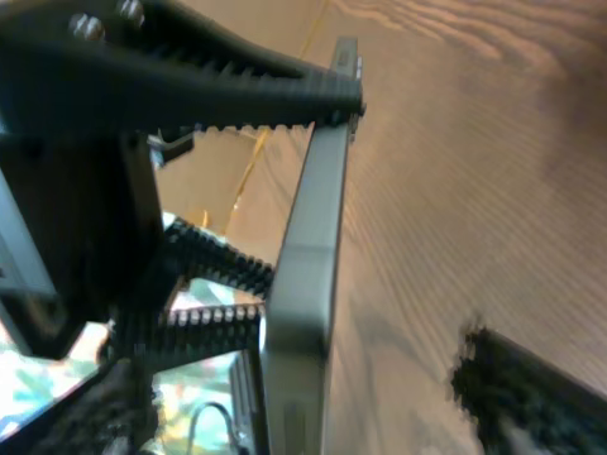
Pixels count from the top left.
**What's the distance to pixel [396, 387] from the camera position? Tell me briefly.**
Close to 27.9 cm.

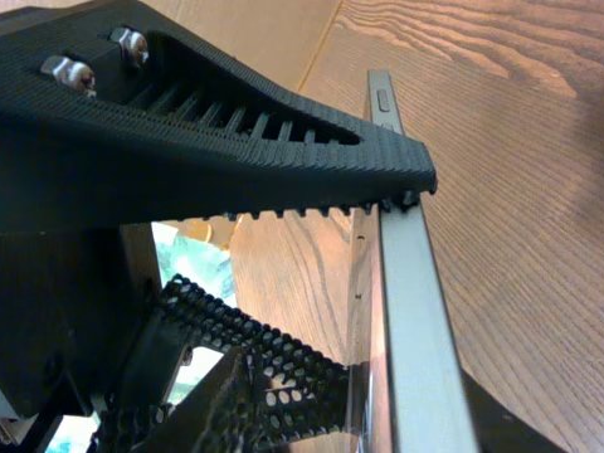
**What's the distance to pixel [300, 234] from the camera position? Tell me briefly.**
Close to 50.4 cm.

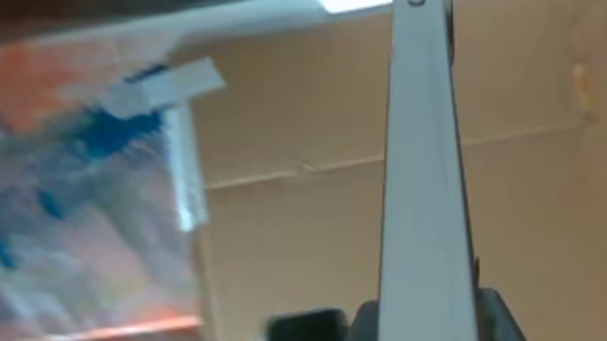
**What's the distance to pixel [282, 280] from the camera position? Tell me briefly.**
Close to 91.5 cm.

